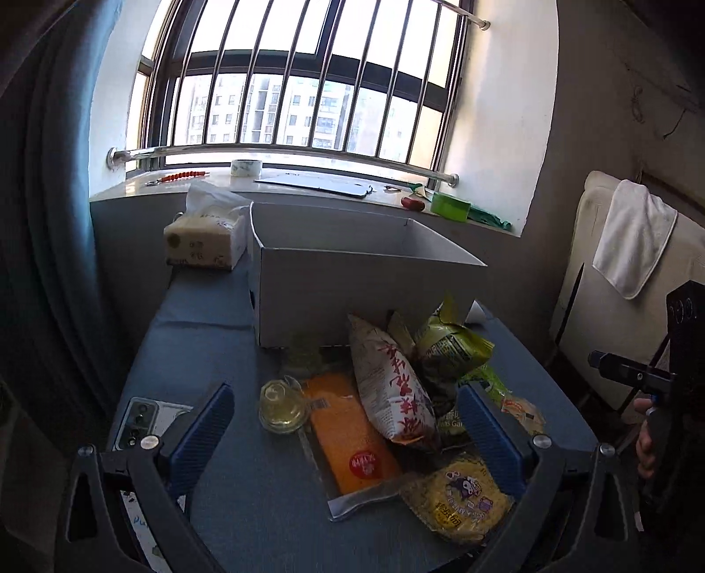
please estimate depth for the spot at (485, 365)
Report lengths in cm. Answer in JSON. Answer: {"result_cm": 31.5}
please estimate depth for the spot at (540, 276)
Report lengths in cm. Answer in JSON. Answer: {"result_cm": 82.1}
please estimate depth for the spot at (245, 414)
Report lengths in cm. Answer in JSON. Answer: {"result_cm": 21.9}
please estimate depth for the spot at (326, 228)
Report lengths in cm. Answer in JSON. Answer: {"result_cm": 44.3}
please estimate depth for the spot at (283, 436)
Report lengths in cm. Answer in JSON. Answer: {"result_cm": 21.0}
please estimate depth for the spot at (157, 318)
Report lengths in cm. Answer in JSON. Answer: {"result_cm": 29.4}
